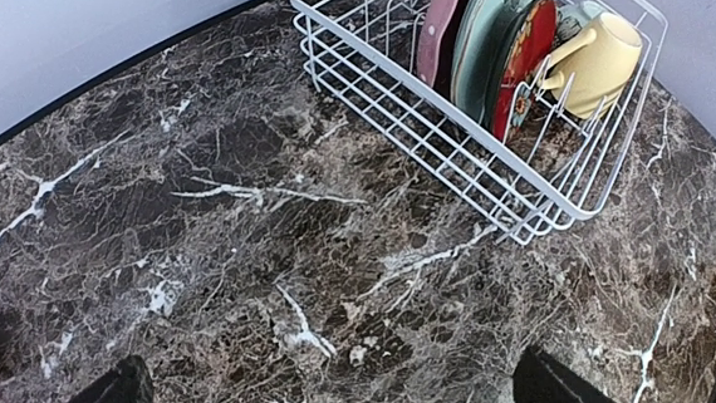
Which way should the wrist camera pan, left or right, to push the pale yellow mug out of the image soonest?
Left.
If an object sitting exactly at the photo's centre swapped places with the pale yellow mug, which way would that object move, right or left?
Right.
